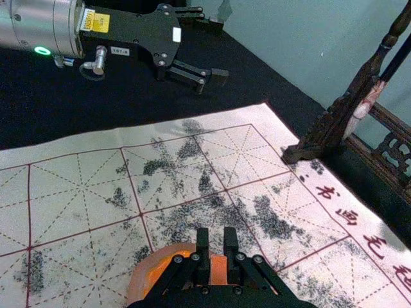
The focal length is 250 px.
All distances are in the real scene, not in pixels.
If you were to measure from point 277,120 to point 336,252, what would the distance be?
0.703 feet

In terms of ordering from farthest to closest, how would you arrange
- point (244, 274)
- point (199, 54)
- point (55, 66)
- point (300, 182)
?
point (199, 54) > point (55, 66) > point (300, 182) > point (244, 274)

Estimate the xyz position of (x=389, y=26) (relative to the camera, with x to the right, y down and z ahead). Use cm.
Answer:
(24.6, -17.1, 33.3)

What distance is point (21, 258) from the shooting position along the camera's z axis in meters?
0.21

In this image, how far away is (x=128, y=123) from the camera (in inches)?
13.74

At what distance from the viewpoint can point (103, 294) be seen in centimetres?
20.1

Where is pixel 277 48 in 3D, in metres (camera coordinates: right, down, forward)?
(0.149, -0.215, 0.514)

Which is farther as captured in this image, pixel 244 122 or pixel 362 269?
pixel 244 122

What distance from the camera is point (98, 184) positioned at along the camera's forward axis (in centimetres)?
27.2

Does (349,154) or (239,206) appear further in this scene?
(349,154)

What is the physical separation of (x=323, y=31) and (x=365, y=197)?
280 mm

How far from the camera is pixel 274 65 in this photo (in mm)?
530

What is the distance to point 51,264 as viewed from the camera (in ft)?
0.69

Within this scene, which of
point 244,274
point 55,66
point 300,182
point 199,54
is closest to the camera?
point 244,274

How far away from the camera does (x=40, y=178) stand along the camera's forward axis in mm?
267

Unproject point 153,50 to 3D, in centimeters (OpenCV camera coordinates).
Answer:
(-4.9, -10.0, 24.3)

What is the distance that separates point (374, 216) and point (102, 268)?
292 mm

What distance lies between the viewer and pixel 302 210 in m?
0.28

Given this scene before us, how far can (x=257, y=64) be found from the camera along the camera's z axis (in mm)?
536

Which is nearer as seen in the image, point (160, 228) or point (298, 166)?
point (160, 228)

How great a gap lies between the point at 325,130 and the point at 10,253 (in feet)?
1.14

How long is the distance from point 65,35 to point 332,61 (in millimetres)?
389

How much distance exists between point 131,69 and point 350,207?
402mm
